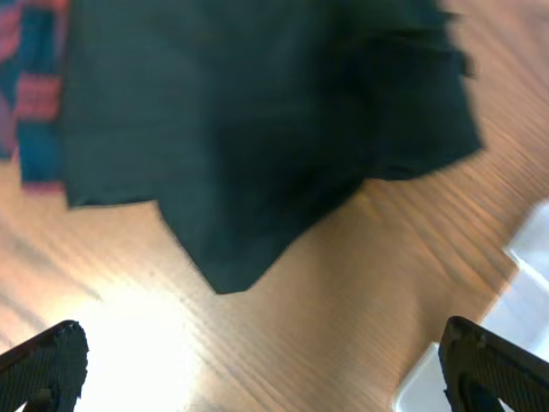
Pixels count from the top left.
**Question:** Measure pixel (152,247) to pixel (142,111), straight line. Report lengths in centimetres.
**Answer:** About 11.1 centimetres.

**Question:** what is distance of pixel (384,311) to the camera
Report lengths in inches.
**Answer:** It's about 12.6 inches away.

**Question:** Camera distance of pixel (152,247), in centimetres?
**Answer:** Somewhere near 29.5 centimetres.

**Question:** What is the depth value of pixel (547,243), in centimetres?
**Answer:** About 34.2 centimetres.

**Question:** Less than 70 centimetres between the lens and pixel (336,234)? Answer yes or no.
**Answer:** yes

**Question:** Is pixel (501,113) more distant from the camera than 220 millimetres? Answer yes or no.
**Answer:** yes

